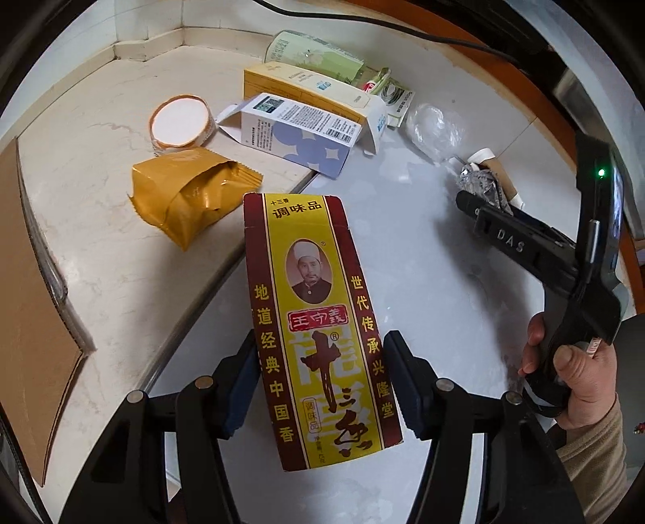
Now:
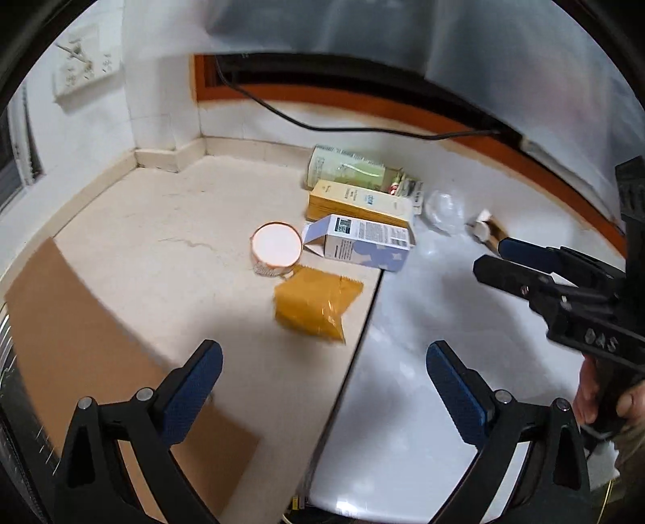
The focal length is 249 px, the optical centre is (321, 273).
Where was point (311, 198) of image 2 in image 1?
[246, 74]
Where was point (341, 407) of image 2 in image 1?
[180, 342]
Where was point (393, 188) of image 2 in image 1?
[368, 86]
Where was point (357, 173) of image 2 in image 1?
[324, 61]
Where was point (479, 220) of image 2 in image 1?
[474, 160]
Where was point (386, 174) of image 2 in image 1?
[364, 71]
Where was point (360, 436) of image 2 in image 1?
hidden
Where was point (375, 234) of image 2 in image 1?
[308, 120]
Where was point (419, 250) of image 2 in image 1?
[383, 167]
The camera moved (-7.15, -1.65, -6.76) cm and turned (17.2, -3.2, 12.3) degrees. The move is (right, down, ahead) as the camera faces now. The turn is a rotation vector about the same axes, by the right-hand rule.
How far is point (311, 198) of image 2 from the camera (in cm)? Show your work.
Match in image 1: (246, 74)
Lens distortion: too large to triangulate
Depth by eye ≈ 26.6 cm
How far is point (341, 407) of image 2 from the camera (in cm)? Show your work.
Match in image 1: (180, 342)
Lens distortion: too large to triangulate
Depth by eye ≈ 16.9 cm
